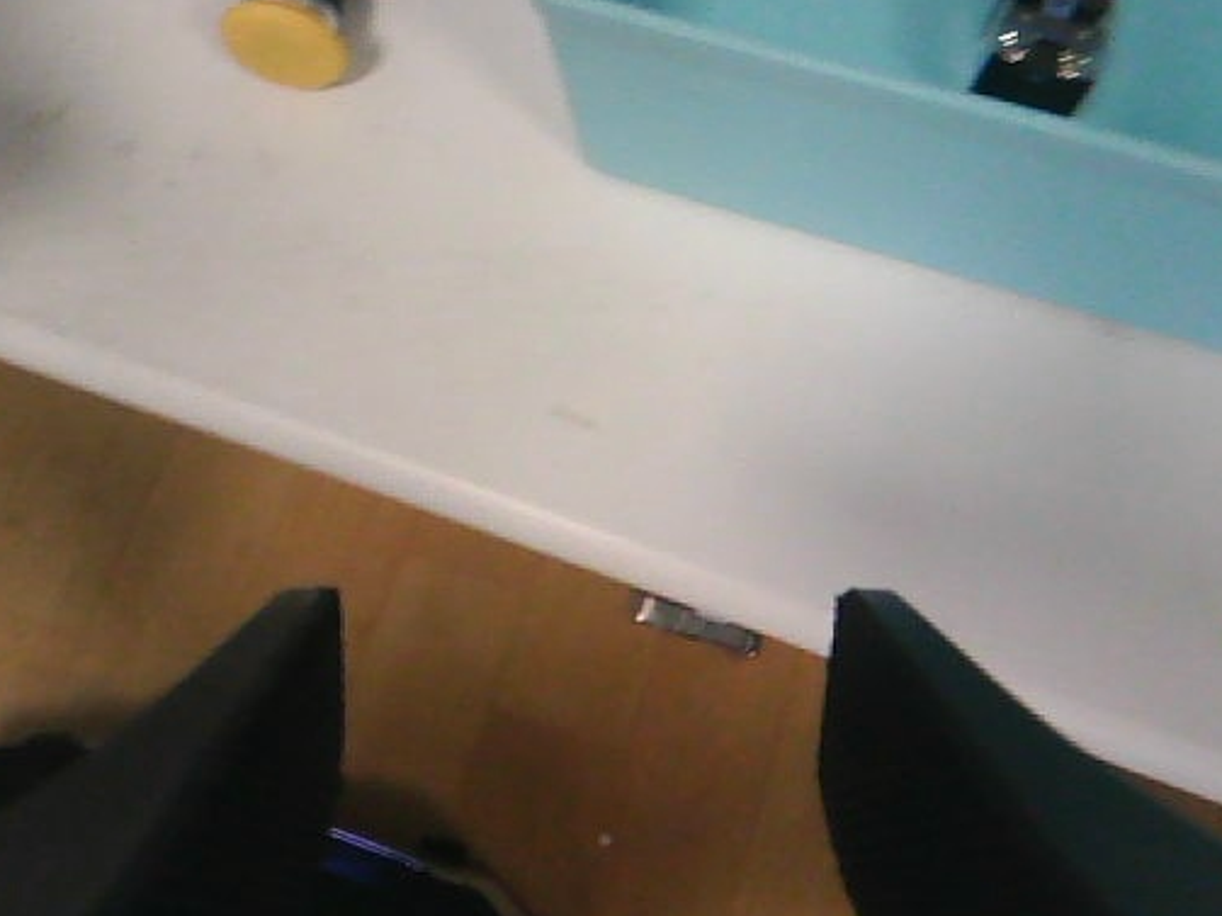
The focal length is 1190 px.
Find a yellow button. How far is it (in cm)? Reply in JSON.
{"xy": [285, 37], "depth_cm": 36.7}
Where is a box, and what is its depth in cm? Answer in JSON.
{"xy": [766, 3], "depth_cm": 38.8}
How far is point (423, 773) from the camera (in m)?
1.093
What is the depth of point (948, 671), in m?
0.096
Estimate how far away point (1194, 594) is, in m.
0.333
